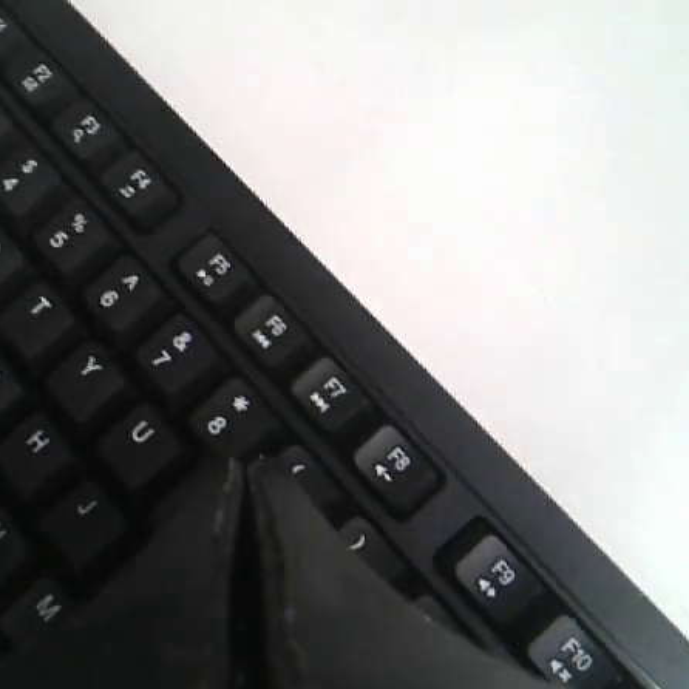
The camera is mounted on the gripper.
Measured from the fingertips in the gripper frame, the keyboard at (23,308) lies 48mm left, 20mm up and 64mm forward.
